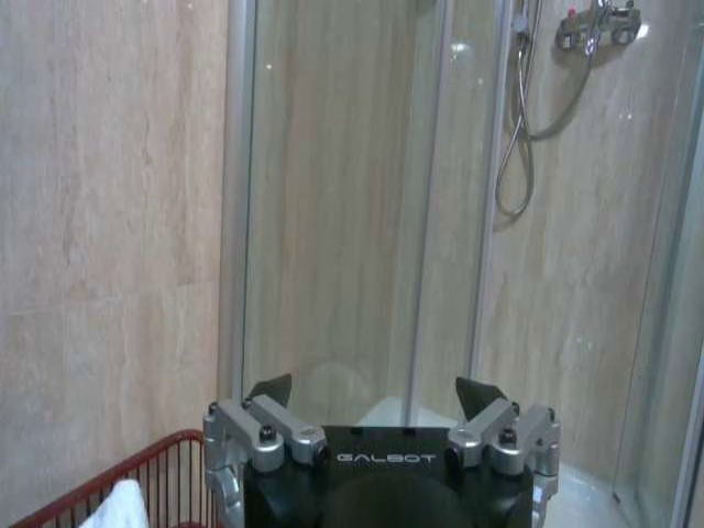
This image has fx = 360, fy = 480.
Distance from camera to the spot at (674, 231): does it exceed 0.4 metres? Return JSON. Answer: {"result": true}
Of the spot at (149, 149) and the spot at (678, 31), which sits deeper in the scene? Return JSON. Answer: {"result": "spot at (678, 31)"}
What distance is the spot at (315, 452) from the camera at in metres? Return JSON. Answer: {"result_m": 0.118}
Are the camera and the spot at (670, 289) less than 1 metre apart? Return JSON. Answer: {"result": true}
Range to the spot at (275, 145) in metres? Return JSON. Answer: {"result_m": 0.523}
